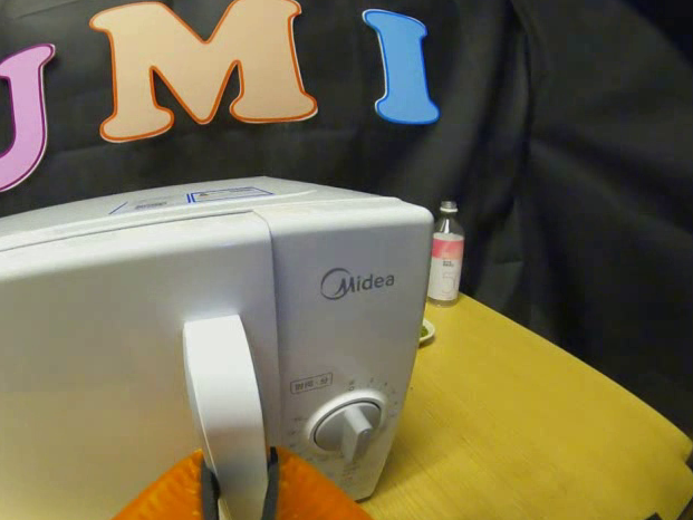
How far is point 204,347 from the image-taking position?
102mm

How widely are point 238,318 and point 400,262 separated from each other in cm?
6.9

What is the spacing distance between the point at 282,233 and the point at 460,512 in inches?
10.70

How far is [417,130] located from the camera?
66.2cm

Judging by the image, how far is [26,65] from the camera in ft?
1.129

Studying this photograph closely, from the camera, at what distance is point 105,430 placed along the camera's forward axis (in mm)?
107

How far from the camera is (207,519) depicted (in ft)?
0.231

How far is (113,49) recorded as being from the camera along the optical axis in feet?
1.337

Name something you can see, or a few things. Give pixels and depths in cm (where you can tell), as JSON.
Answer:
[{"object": "vertical door handle", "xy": [228, 394], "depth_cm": 9.5}, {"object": "yellow wooden table", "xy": [535, 451]}]

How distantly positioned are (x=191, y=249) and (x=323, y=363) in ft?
0.250

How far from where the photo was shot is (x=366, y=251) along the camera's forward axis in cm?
13.7

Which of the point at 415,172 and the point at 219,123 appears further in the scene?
the point at 415,172

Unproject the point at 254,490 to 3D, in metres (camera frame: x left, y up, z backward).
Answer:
(0.028, -0.098, -0.105)

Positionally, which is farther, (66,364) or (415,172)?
(415,172)

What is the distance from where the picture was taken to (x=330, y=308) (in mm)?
136

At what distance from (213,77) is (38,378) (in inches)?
22.30

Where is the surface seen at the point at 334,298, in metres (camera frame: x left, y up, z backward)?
(0.004, -0.017, -0.136)

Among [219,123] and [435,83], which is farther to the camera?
[435,83]
